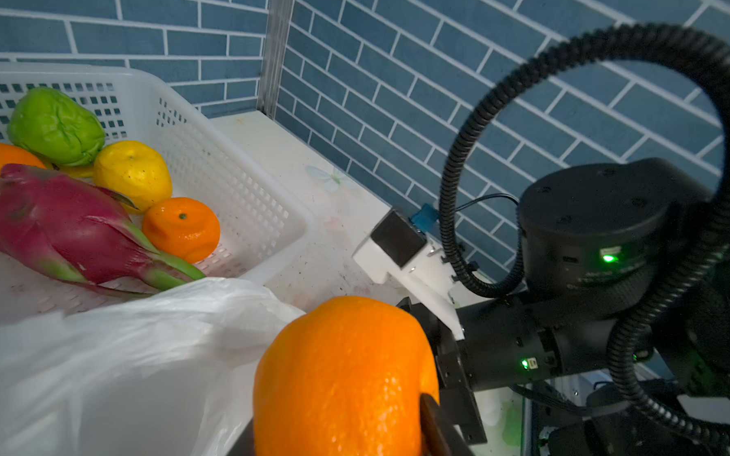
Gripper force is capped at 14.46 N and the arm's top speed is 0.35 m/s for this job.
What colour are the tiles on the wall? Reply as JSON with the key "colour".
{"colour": "blue"}
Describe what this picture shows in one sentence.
A gripper holds an orange fruit by a white plastic bag, with a basket of assorted fruit on the left and a black robot arm on the right in front of a tiled wall.
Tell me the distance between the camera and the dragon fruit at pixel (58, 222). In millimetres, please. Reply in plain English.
203 mm or so.
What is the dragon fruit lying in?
The dragon fruit is lying in a white plastic basket.
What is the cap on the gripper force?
The gripper force is capped at 14.46 N.
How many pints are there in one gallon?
There are eight pints in one gallon.
